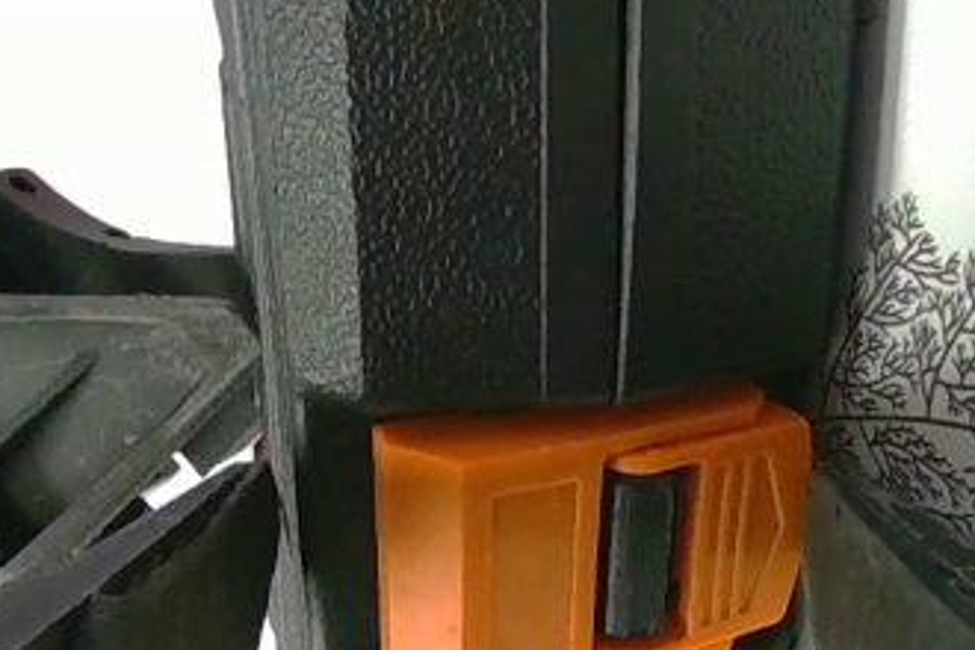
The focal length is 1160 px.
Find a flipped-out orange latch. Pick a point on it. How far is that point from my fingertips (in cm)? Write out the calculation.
Where the fingertips would meet: pixel (534, 491), depth ≈ 14.9 cm
Flipped-out orange latch: pixel (491, 503), depth ≈ 12.4 cm
Forward = object depth - fingertip depth = 12.4 - 14.9 = -2.5 cm
Right of the fingertips ≈ -0.4 cm
Down from the fingertips ≈ -0.2 cm
Total distance = sqrt(forward^2 + right^2 + down^2) = sqrt((-2.5)^2 + (-0.4)^2 + (-0.2)^2) = 2.5 cm
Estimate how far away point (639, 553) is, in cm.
13.2
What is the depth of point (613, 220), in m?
0.12
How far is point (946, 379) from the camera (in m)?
0.13
